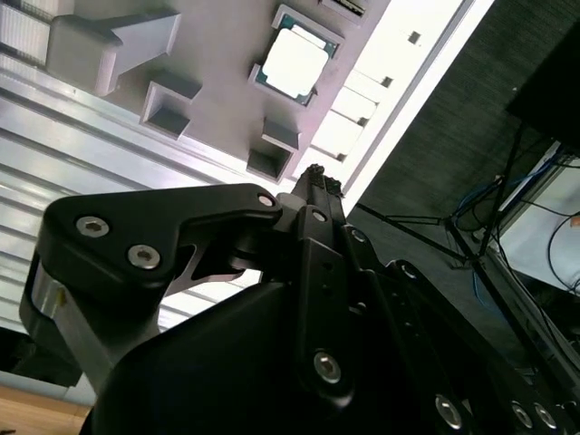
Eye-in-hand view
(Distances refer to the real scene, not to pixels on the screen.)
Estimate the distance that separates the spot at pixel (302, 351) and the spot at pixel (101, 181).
363 mm.
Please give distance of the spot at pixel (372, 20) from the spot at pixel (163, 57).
172 mm.
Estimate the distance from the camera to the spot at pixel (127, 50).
208 mm.
